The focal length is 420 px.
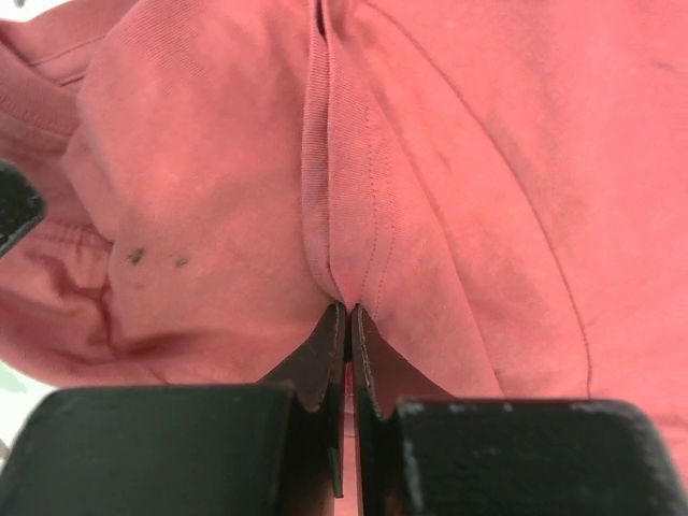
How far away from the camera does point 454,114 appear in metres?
0.150

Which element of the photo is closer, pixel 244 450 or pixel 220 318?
pixel 244 450

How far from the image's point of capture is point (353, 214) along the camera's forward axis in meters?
0.133

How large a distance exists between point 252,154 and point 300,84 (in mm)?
29

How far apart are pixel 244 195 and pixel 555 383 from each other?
0.452 feet

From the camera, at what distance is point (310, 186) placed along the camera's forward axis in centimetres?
13.3

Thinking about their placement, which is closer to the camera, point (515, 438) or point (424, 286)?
point (515, 438)

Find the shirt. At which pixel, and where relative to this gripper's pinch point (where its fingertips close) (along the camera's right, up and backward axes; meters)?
(216, 161), offset (-0.039, 0.049, 0.023)

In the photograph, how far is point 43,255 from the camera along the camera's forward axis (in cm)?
14.5

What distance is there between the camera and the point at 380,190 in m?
0.137

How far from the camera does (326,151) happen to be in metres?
0.131

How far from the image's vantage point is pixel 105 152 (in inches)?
4.80

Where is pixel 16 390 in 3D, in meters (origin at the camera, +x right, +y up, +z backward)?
(-0.153, -0.057, -0.190)

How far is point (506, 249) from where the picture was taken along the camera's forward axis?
0.159 m

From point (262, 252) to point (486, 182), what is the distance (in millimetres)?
84

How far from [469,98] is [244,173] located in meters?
0.082

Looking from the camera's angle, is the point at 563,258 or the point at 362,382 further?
the point at 563,258

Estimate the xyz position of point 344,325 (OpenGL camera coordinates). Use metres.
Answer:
(-0.002, -0.018, -0.124)
